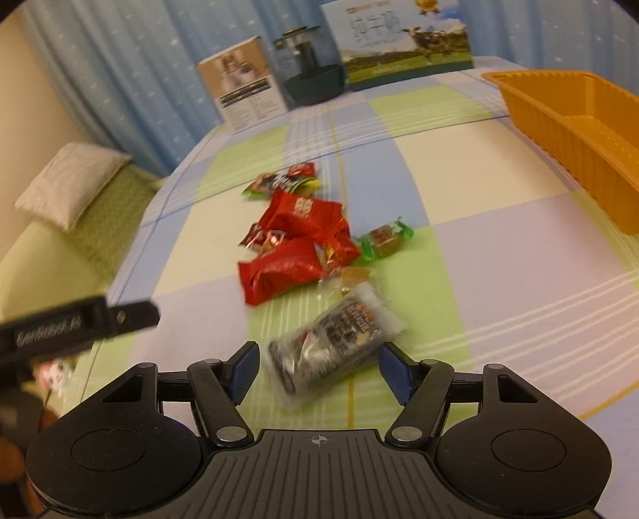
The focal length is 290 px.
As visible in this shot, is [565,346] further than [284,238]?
No

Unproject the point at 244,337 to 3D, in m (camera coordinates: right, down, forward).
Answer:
(-0.056, 0.046, 0.221)

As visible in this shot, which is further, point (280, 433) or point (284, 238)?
point (284, 238)

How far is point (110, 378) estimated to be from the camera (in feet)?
0.804

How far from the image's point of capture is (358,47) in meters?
0.450

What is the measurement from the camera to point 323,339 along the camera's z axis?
0.172 meters

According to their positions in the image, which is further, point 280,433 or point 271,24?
point 271,24

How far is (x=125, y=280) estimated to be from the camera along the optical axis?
357mm

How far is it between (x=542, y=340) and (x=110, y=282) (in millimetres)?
1346

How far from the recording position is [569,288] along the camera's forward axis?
0.148 m

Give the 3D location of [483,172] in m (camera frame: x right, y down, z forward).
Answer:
(0.160, -0.100, 0.247)

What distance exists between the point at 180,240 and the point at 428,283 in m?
0.305

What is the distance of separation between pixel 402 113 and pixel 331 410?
0.400 meters

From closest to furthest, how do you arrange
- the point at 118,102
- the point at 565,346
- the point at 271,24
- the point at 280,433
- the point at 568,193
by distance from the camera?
the point at 280,433 < the point at 565,346 < the point at 568,193 < the point at 271,24 < the point at 118,102

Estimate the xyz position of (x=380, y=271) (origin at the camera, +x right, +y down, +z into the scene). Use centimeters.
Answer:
(4.6, -0.4, 21.7)

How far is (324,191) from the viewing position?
312mm

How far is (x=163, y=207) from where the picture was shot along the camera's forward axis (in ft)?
1.503

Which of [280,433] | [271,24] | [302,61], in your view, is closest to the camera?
[280,433]

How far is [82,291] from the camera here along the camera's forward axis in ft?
3.166

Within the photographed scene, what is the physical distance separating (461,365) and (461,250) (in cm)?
8.9

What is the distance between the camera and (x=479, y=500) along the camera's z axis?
3.5cm

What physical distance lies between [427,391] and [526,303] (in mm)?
132

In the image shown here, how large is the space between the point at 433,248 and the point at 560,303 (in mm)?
104
